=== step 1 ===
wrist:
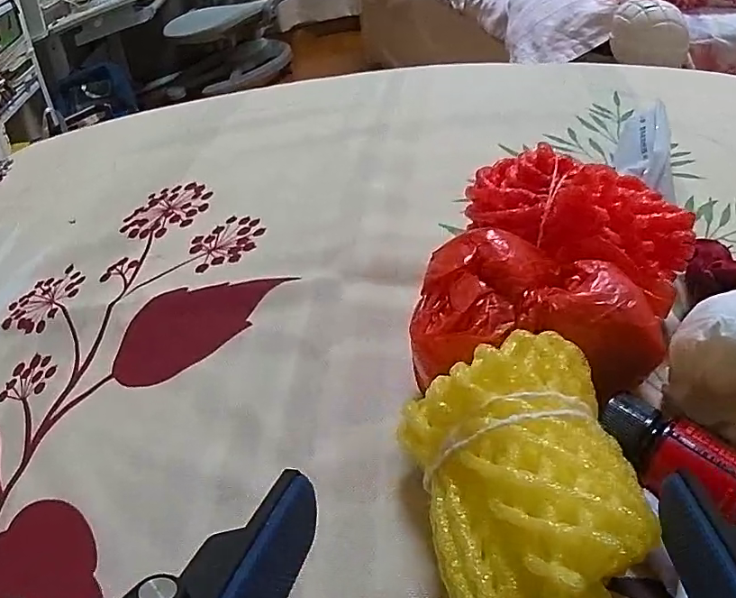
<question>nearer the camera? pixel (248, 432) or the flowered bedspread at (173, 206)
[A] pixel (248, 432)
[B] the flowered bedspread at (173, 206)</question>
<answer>A</answer>
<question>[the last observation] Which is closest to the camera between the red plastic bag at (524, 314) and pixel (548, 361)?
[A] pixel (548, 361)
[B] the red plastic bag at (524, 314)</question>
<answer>A</answer>
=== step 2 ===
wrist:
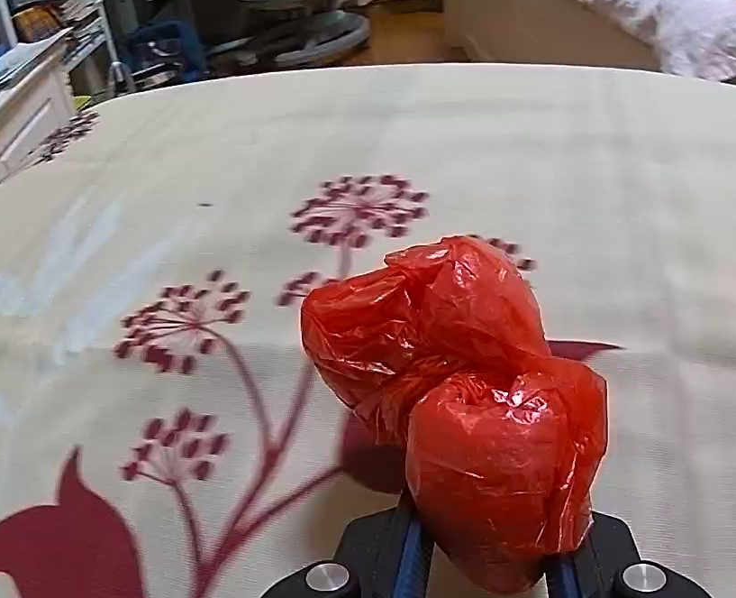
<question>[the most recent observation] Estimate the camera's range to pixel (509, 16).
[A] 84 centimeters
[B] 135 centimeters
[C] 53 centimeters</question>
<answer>B</answer>
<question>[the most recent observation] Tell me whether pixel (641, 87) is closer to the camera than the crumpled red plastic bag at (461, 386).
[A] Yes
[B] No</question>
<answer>B</answer>
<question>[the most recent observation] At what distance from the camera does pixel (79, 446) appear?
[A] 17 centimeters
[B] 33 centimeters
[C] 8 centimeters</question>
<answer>A</answer>
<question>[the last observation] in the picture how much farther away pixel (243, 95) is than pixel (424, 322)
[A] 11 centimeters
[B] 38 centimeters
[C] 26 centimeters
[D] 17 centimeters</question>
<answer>C</answer>
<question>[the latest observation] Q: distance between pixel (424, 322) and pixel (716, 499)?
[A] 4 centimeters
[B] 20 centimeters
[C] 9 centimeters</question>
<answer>C</answer>
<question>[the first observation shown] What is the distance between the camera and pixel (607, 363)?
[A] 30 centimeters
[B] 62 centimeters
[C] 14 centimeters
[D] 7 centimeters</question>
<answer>C</answer>
